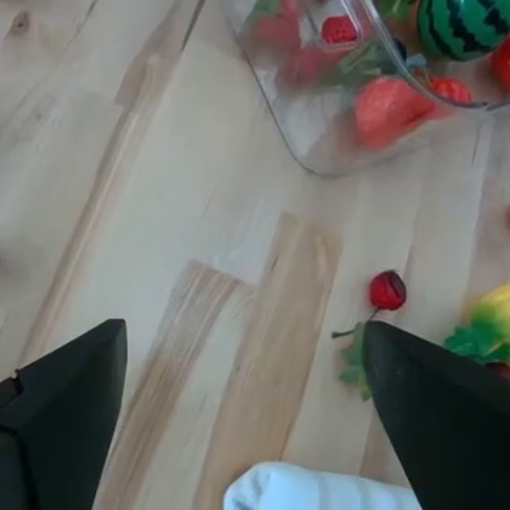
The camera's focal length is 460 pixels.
The green striped melon ball @ x=463, y=26 sits toward which compass direction, west or east, if this photo was taken with the camera level and looking south?

west

Between saying the green striped melon ball @ x=463, y=26 is on the photo's right and saying it is on the photo's left, which is accurate, the second or the first?

the first

